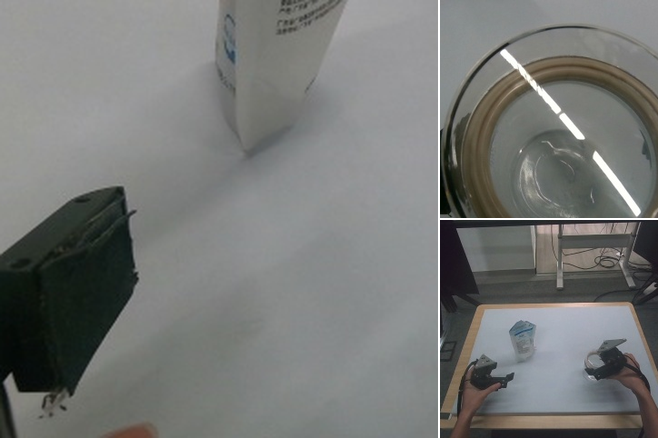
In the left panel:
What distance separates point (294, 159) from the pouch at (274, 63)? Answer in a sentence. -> I get 47mm.
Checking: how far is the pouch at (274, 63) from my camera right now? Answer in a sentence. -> Its depth is about 150mm.
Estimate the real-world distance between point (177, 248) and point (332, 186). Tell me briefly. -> Estimated: 73mm.
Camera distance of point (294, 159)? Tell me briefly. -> Looks like 181mm.
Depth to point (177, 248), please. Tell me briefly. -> Depth: 156mm.
